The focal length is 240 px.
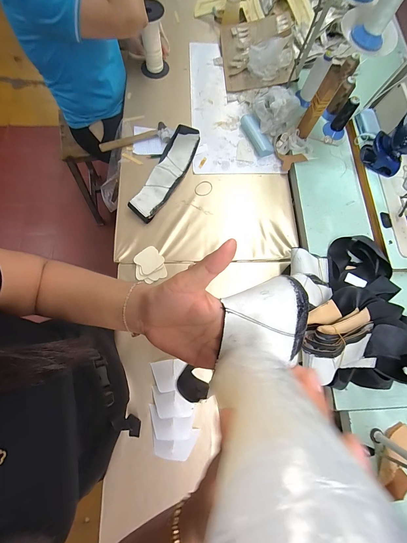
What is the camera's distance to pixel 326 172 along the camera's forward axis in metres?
0.749

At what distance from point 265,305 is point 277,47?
0.974 metres

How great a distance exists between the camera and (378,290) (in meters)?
0.597

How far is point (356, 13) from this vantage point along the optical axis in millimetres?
534

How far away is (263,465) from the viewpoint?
0.626 meters

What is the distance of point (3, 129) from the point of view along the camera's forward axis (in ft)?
5.168

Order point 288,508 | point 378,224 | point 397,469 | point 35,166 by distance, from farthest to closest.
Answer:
1. point 35,166
2. point 378,224
3. point 288,508
4. point 397,469

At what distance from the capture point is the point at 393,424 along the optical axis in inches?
22.42

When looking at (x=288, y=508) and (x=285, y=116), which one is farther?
(x=285, y=116)

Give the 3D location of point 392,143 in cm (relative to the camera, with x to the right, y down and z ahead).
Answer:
(52.9, -35.8, 68.2)

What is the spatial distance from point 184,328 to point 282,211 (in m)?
0.615

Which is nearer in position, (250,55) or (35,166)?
(250,55)

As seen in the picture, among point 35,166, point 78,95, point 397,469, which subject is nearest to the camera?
point 397,469

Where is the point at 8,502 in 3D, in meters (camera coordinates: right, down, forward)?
(-0.139, 0.164, 0.173)

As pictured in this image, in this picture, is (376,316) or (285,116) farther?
(285,116)

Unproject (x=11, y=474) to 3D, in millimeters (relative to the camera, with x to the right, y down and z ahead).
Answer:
(-143, 152, 181)

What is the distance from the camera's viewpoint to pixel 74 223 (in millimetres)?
1482

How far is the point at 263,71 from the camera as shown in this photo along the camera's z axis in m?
0.827

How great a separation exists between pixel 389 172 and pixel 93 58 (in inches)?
35.30

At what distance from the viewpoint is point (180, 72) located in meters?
0.853

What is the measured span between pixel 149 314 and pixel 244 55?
104.1 cm

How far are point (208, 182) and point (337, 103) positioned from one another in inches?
19.07

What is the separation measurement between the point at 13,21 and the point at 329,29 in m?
0.973
